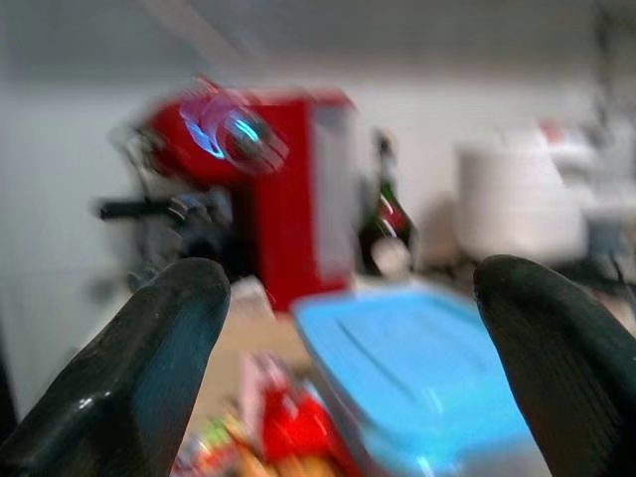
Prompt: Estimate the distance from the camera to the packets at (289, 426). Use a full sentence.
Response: As far as I can tell, the packets at (289, 426) are 21.7 cm from the camera.

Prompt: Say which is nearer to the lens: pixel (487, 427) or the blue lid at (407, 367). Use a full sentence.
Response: Measured from the camera, the closer of pixel (487, 427) and the blue lid at (407, 367) is pixel (487, 427).

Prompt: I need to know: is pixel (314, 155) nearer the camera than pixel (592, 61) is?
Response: yes

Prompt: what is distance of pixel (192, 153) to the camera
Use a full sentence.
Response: In this image, the depth of pixel (192, 153) is roughly 45.0 cm.

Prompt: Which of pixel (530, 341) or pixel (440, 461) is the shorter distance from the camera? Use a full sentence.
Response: Comparing pixel (530, 341) and pixel (440, 461), the smaller distance from the camera belongs to pixel (530, 341).

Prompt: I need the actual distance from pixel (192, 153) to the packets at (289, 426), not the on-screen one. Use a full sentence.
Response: A straight line from pixel (192, 153) to the packets at (289, 426) would be 33.1 cm long.

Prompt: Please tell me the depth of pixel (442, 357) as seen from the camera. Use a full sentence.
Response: Looking through the camera, pixel (442, 357) is about 23.8 cm away.

